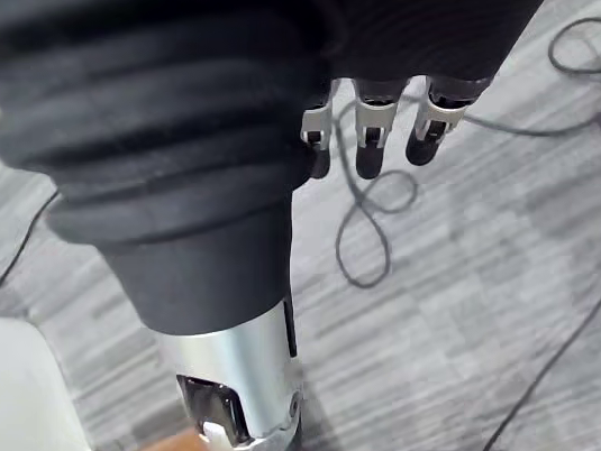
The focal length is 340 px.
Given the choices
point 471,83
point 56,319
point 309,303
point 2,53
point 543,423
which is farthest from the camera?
point 56,319

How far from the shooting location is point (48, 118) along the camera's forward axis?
0.049m

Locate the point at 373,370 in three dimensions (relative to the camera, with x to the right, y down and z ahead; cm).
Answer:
(12.4, 24.7, 55.9)

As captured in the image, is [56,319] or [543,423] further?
[56,319]

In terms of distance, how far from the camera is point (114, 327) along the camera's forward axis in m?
0.825

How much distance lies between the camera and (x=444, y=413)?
1.666ft

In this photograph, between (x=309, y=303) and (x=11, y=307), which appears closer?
(x=309, y=303)

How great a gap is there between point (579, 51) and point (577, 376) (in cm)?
47.7

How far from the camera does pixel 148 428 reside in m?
0.739

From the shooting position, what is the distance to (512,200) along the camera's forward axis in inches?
20.32

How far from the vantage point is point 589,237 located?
0.468 meters

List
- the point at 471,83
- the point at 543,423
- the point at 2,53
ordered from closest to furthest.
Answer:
1. the point at 2,53
2. the point at 471,83
3. the point at 543,423

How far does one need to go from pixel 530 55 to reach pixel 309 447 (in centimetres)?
74.9

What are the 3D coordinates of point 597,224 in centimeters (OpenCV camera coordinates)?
(41.8, -0.1, 46.7)

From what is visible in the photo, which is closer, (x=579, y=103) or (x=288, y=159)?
(x=288, y=159)

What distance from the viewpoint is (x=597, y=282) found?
17.98 inches

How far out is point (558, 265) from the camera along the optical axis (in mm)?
479

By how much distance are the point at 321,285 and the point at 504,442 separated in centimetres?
36.8

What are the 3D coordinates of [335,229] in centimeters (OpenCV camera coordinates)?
(6.4, 0.8, 62.6)

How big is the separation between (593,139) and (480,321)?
0.308m

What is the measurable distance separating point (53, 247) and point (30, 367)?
0.318 metres

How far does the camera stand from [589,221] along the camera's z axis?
471 mm

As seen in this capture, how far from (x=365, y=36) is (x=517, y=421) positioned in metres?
0.598
